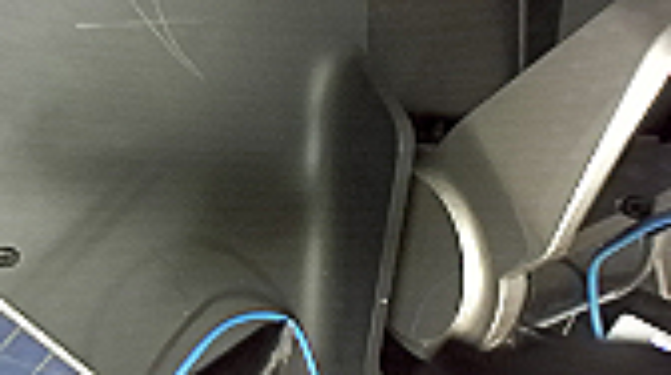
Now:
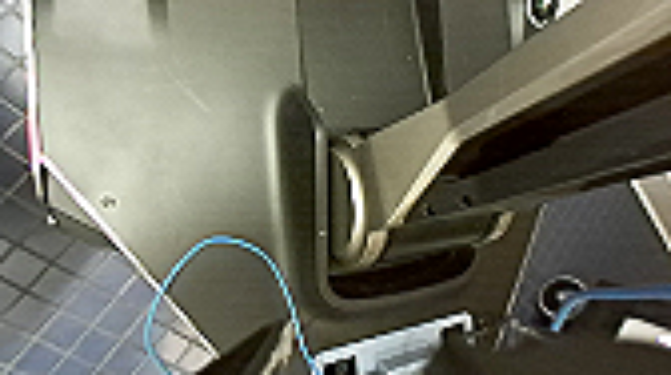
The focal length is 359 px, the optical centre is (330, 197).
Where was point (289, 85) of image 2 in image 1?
[348, 46]
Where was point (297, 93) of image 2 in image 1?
[360, 59]
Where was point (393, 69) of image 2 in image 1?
[484, 25]
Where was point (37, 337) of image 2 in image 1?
out of view
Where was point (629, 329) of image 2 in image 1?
[622, 326]
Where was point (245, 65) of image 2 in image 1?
out of view
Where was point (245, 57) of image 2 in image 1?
out of view
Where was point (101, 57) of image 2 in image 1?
out of view
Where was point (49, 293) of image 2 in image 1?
out of view
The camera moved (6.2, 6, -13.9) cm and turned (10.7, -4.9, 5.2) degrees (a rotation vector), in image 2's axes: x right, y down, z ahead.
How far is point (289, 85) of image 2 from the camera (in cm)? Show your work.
Same point in image 1: (348, 46)
Lens distortion: small
With the camera's turn undone = (348, 46) rotated by (-10.7, 4.9, -5.2) degrees = (367, 117)
Parallax in x = 367 - 289 = 78 px
Pixels from centre = 367 - 330 = 37 px
Depth = (focal length * move right - pixels from centre * move ahead) / parallax = (359 * 6.2 - 37 * (-13.9)) / 78 = (2225.8 - (-514.3)) / 78 = 2740.1 / 78 = 35.1 cm
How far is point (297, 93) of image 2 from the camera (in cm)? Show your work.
Same point in image 1: (360, 59)
Lens distortion: small
With the camera's turn undone = (360, 59) rotated by (-10.7, 4.9, -5.2) degrees = (380, 127)
Parallax in x = 380 - 297 = 83 px
Pixels from centre = 380 - 330 = 50 px
Depth = (focal length * move right - pixels from centre * move ahead) / parallax = (359 * 6.2 - 50 * (-13.9)) / 83 = (2225.8 - (-695)) / 83 = 2920.8 / 83 = 35.2 cm
